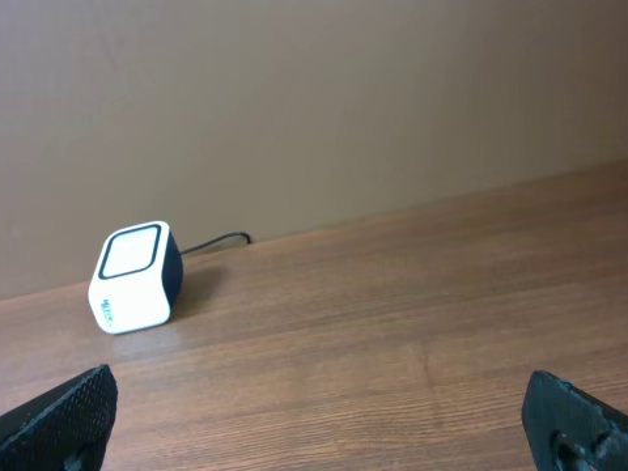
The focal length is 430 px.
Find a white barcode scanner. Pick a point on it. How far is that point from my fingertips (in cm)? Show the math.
Where the fingertips would meet: pixel (318, 389), depth ≈ 9.5 cm
White barcode scanner: pixel (138, 275), depth ≈ 48.2 cm
Forward = object depth - fingertip depth = 48.2 - 9.5 = 38.7 cm
Right of the fingertips ≈ -20.6 cm
Down from the fingertips ≈ 1.2 cm
Distance = sqrt(forward^2 + right^2 + down^2) = sqrt(38.7^2 + (-20.6)^2 + 1.2^2) = 43.9 cm
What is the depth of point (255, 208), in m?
0.623
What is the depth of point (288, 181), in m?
0.606
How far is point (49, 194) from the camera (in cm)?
60.2
